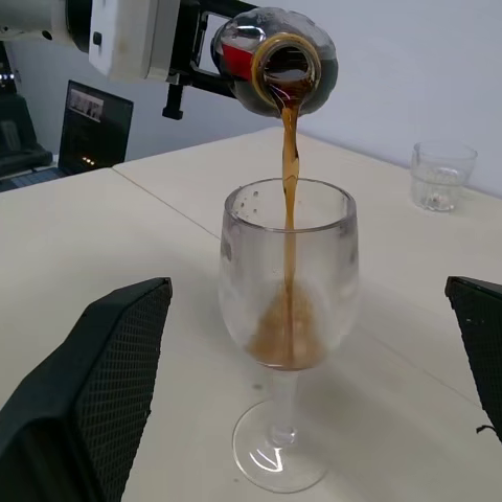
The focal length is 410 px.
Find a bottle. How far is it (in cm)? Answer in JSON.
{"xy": [267, 41], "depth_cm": 16.4}
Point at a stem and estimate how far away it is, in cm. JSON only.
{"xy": [288, 394], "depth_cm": 27.0}
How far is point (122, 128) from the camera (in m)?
0.864
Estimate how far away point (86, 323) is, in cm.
7.2
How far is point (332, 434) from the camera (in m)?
0.261
